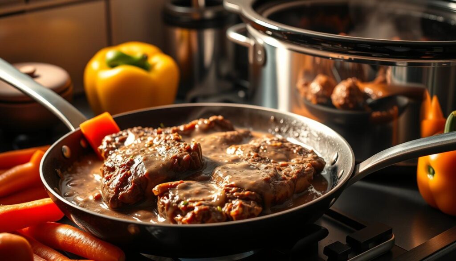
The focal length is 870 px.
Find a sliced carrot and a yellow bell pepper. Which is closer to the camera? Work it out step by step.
Sliced carrot: at (98, 129), depth ~ 63.3 cm
Yellow bell pepper: at (130, 78), depth ~ 78.0 cm
Comparison: 63.3 < 78.0
Closer to the camera: sliced carrot
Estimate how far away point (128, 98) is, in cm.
78.6
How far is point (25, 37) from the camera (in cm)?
83.1
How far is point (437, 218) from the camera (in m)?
0.625
